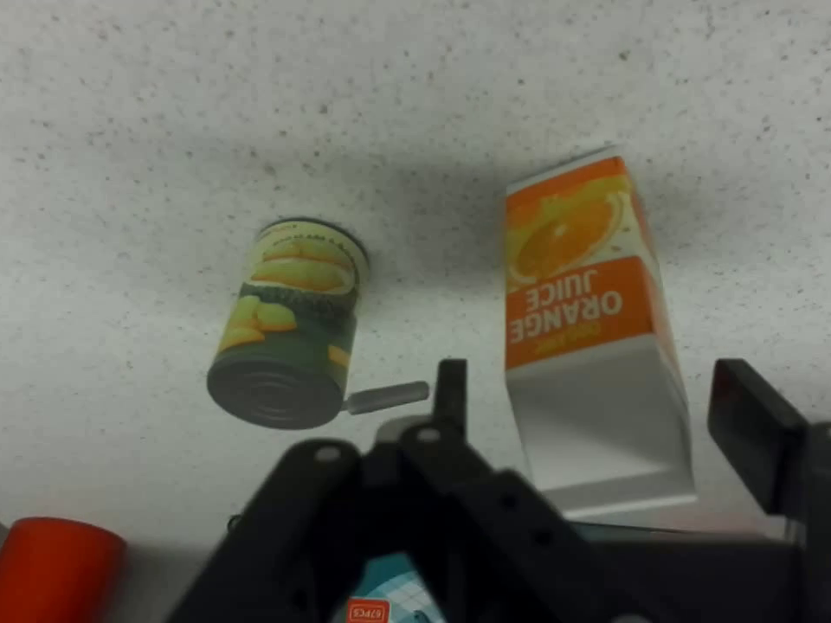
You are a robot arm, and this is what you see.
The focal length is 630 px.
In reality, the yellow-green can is 1.5 in wide.
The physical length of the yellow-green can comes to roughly 2.9 in.
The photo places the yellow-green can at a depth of 7.8 in.
